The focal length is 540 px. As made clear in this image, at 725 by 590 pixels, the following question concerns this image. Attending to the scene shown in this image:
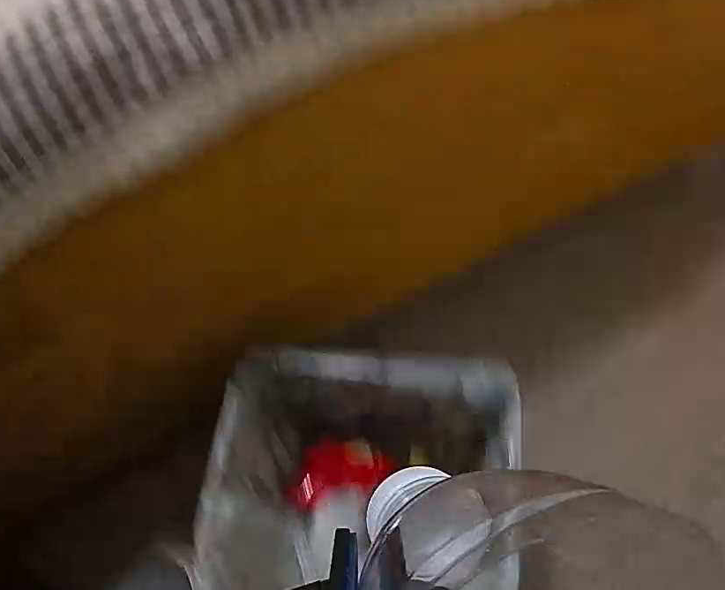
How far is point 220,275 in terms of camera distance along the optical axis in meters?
0.405

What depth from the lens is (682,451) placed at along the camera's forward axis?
0.483 meters

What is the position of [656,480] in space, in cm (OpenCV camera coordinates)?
(30.3, 17.5, 47.2)

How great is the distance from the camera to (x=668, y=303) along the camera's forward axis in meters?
0.582

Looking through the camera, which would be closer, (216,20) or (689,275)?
(216,20)

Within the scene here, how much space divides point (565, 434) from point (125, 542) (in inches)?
19.21

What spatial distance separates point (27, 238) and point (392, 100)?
0.813 ft

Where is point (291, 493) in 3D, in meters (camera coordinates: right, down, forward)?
(-0.063, 0.172, 0.451)

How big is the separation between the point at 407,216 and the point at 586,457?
0.974 ft

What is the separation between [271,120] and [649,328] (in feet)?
1.565

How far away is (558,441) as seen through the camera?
51.4 centimetres

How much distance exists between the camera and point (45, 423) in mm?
417

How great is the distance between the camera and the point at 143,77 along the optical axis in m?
0.257

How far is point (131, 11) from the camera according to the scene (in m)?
0.240

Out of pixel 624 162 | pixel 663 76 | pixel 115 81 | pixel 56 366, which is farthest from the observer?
pixel 624 162

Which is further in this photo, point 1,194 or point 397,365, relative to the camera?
point 397,365

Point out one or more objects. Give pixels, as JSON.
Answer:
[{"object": "white cap", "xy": [403, 492]}, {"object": "clear plastic bottle", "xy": [513, 543]}, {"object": "clear bin", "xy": [241, 474]}]

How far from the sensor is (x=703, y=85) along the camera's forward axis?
501 millimetres
